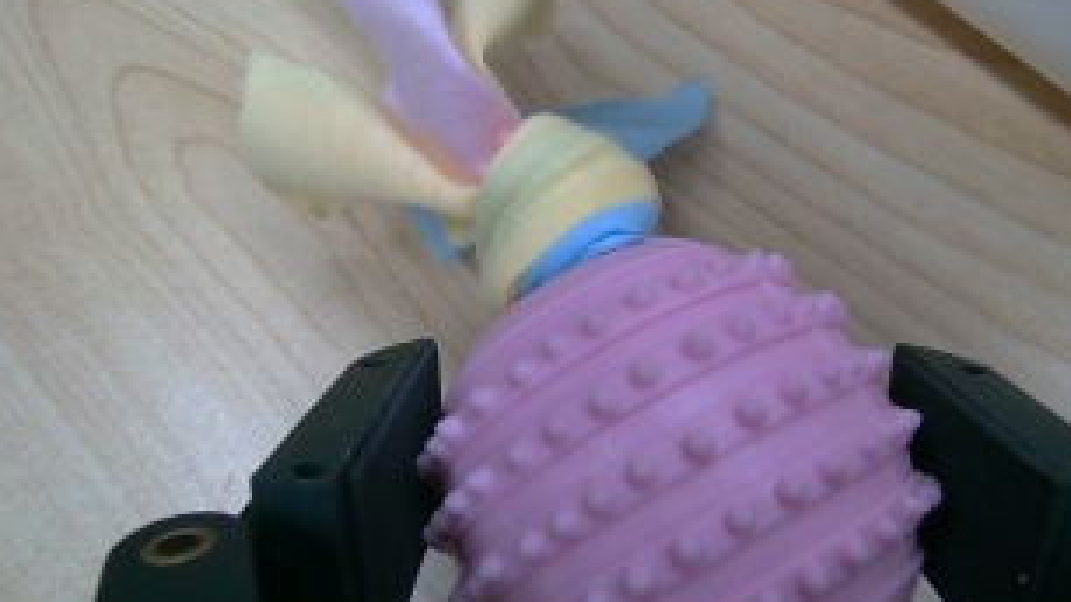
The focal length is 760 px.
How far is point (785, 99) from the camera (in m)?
0.137
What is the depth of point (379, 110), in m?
0.106
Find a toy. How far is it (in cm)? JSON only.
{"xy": [666, 463], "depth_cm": 6.5}
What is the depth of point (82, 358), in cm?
13.1
